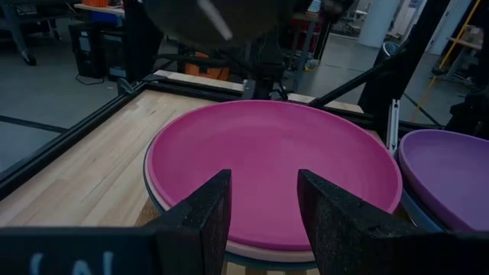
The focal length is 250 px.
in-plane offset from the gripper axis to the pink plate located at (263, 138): Right: 0.01 m, then down: 0.03 m.
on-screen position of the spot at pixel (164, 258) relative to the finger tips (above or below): Below.
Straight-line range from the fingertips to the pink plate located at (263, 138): 0.16 m.
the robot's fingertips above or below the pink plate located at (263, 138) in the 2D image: Below.
